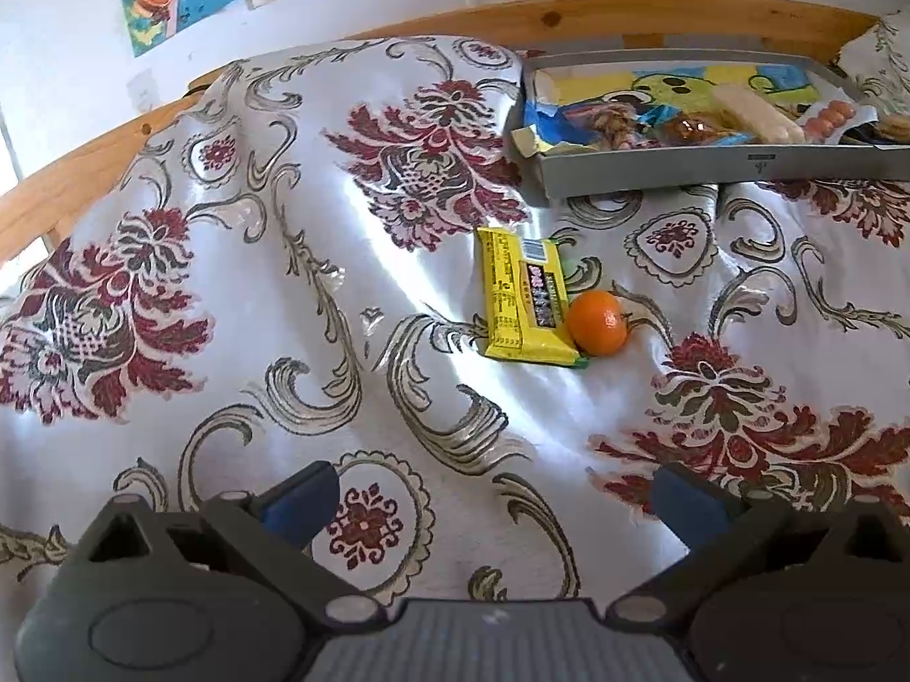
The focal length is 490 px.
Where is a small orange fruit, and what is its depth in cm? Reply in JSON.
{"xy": [598, 330], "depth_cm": 26.9}
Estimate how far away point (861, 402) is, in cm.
21.7
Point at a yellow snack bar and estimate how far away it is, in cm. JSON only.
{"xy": [524, 273], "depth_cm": 29.9}
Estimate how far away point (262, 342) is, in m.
0.261
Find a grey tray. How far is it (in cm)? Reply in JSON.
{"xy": [579, 174], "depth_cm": 33.5}
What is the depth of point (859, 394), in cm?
22.3
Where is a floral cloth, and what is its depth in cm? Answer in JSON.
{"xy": [269, 303], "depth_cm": 28.0}
